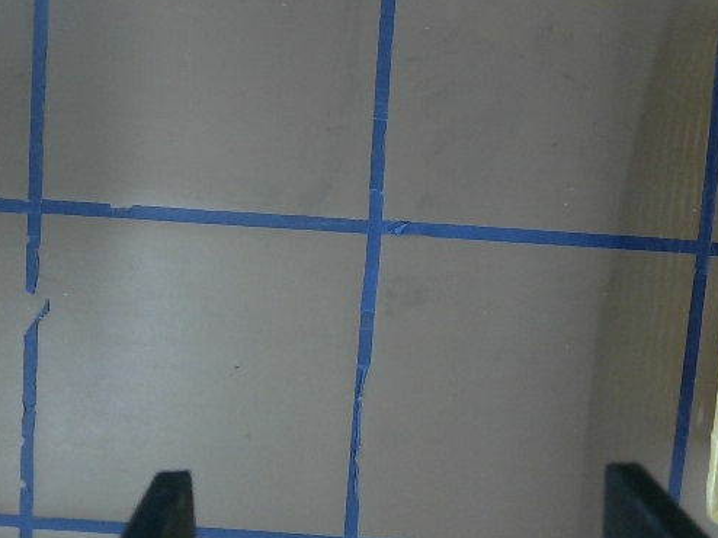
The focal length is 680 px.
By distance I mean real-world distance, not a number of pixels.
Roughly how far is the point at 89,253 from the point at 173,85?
0.447 feet

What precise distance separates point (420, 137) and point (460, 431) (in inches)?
8.57

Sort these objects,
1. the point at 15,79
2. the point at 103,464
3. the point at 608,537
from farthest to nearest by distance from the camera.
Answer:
the point at 103,464 → the point at 15,79 → the point at 608,537

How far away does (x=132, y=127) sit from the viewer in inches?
18.66

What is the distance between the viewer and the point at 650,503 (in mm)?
129

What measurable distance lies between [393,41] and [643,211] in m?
0.216

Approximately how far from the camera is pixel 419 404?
0.504 m

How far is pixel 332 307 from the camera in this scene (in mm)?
493

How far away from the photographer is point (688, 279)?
495 mm

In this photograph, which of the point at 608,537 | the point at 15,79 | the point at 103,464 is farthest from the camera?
the point at 103,464

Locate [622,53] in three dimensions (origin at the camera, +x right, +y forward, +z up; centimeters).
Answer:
(18.6, 47.3, 15.2)

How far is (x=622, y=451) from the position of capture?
1.676 feet

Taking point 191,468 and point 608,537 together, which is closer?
point 608,537

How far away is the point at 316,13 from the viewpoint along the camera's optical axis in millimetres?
466

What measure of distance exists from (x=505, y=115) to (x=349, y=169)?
11.7 centimetres

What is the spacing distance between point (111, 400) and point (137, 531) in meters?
0.408

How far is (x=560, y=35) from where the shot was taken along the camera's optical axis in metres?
0.471

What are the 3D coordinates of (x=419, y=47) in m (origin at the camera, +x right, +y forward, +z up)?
(0.042, 0.470, 0.156)

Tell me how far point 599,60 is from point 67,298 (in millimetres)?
418

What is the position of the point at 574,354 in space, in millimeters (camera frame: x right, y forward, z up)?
(158, 501, -62)

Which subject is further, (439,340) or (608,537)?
(439,340)

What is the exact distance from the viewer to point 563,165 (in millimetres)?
483

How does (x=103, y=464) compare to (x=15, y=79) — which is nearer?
(x=15, y=79)
